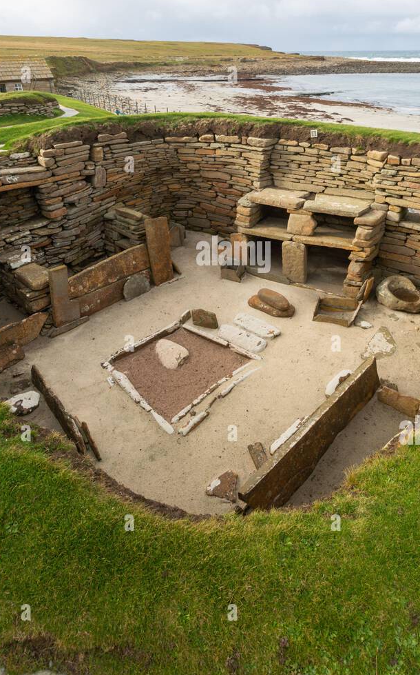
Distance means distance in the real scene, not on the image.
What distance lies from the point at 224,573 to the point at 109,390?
5.13 meters

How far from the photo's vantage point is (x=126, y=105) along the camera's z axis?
98.2ft

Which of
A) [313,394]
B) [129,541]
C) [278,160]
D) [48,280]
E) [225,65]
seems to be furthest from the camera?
[225,65]

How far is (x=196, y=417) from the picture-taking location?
25.5 ft

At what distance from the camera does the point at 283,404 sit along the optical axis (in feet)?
26.3

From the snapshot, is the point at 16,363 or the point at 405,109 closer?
the point at 16,363

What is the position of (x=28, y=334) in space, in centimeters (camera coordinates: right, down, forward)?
(-394, -12, 949)

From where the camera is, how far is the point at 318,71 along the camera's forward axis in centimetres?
6588

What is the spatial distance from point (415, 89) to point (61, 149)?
4349 cm

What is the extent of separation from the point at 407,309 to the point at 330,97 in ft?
97.4

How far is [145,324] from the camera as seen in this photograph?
10.4 metres

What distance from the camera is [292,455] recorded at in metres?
5.95

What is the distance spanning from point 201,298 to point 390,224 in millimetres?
5576

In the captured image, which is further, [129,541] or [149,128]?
[149,128]

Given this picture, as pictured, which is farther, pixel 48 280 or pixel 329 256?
pixel 329 256

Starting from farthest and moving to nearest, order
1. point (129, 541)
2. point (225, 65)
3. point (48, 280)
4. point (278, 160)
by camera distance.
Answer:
1. point (225, 65)
2. point (278, 160)
3. point (48, 280)
4. point (129, 541)

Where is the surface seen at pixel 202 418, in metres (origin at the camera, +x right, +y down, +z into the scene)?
(-0.12, 1.42, 7.82)

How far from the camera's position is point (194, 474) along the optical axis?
6993 mm

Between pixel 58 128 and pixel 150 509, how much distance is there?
10.9m

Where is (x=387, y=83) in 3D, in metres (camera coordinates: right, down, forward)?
(21.23, -30.31, 46.06)

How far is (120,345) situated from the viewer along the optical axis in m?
9.74

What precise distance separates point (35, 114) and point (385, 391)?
19183mm

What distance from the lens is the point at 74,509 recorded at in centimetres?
446
